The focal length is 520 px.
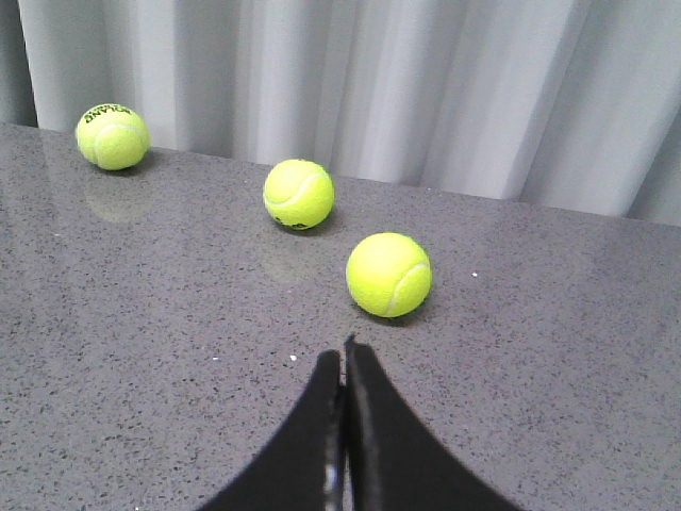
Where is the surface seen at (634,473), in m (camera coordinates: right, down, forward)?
(0.186, 0.144, 0.330)

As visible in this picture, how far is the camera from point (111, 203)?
0.50m

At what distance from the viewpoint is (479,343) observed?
16.15 inches

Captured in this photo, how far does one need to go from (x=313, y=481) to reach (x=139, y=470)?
0.26m

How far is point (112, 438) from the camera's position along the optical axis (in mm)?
300

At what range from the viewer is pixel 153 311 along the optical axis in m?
0.39

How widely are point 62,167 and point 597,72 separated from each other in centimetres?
58.2

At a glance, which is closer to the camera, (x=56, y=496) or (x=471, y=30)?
(x=56, y=496)

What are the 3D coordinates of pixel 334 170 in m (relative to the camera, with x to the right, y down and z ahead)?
(-0.003, -0.089, 0.647)

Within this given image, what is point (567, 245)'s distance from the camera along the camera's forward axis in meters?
0.56

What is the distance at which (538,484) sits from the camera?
0.31 metres

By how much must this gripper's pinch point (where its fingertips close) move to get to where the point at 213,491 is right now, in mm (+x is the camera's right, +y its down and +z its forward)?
(-69, 101, 166)

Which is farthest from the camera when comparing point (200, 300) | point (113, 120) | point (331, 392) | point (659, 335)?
point (113, 120)

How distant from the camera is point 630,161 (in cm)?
61.2

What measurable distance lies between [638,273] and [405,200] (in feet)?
0.81

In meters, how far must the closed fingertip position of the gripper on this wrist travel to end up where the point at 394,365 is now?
0.27

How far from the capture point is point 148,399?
0.33 metres

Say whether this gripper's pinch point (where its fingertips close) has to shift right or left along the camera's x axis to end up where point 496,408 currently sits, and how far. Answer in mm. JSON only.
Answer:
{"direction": "right", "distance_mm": 105}

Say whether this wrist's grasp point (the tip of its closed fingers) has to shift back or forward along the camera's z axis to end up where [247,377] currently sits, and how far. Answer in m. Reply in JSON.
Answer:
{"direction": "forward", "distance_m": 0.233}

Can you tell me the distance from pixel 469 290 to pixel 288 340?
0.584 feet

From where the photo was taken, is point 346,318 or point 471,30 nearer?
point 346,318

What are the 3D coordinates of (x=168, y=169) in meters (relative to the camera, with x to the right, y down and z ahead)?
(-0.185, -0.080, 0.577)

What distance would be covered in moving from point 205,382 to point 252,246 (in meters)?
0.16

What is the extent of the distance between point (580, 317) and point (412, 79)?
11.62 inches

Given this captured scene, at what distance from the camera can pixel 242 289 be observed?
0.42 metres

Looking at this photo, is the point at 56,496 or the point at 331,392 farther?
the point at 56,496

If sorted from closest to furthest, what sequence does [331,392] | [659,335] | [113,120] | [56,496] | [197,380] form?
[331,392] → [56,496] → [197,380] → [659,335] → [113,120]
